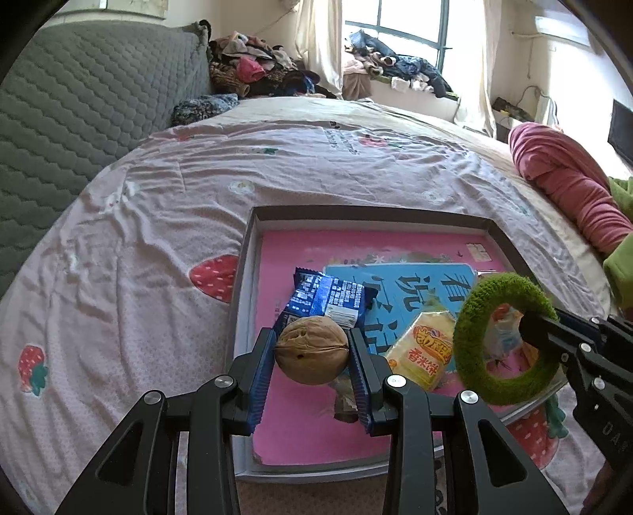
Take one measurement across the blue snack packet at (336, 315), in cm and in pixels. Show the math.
True size ≈ 5.3 cm
Edges: (288, 301), (363, 323)
Size in the image = √((363 - 288)² + (323 - 301)²) = 78 px
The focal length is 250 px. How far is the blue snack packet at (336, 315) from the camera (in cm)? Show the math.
Distance from the camera = focal length × true size / size in the image = 250 × 5.3 / 78 = 17.0 cm
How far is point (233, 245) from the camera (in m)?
0.24
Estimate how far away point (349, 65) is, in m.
1.68
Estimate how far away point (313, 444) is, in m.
0.12
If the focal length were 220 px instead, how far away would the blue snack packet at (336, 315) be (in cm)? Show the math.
Distance from the camera = focal length × true size / size in the image = 220 × 5.3 / 78 = 14.9 cm
